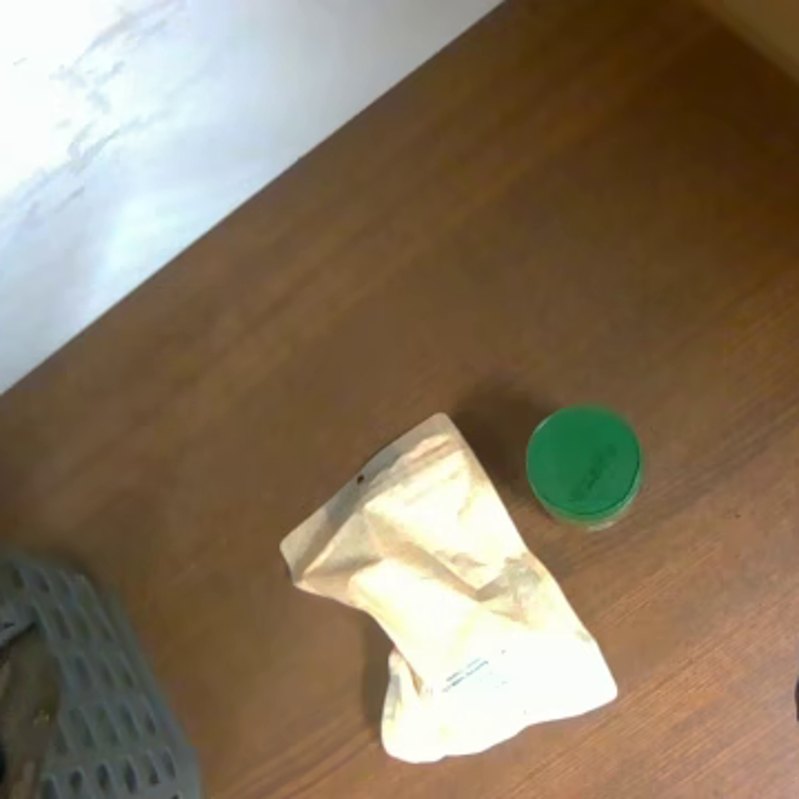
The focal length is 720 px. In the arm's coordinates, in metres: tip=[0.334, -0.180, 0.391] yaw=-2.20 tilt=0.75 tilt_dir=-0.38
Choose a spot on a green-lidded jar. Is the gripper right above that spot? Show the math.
Green-lidded jar: at (584, 451)
Where the gripper would land: (569, 627)
Gap right in the image ≈ 0.015 m
Gap up in the image ≈ 0.098 m
Image right, in the arm's axes = (cos(yaw), sin(yaw)) = (cos(-2.20), sin(-2.20)) = (-0.589, -0.808)
Image up, in the arm's axes = (-sin(yaw), cos(yaw)) = (0.808, -0.589)
Move = gap right * image right + gap up * image up = 0.015 * (-0.589, -0.808) + 0.098 * (0.808, -0.589) = (0.070, -0.070) m
Target = tip + move = (0.334, -0.180) + (0.070, -0.070) = (0.404, -0.250) m
Length of the move = sqrt(0.070^2 + (-0.070)^2) = 0.099 m
Lined up (within 0.02 m)? 0.099 >= 0.02, so no
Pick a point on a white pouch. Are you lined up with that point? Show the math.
White pouch: at (407, 547)
Where the gripper would land: (569, 627)
Gap right in the image ≈ -0.101 m
Gap up in the image ≈ 0.049 m
Image right, in the arm's axes = (cos(yaw), sin(yaw)) = (cos(-2.20), sin(-2.20)) = (-0.589, -0.808)
Image up, in the arm's axes = (-sin(yaw), cos(yaw)) = (0.808, -0.589)
Move = gap right * image right + gap up * image up = -0.101 * (-0.589, -0.808) + 0.049 * (0.808, -0.589) = (0.099, 0.053) m
Target = tip + move = (0.334, -0.180) + (0.099, 0.053) = (0.433, -0.127) m
Length of the move = sqrt(0.099^2 + 0.053^2) = 0.112 m
Lined up (within 0.02 m)? 0.112 >= 0.02, so no
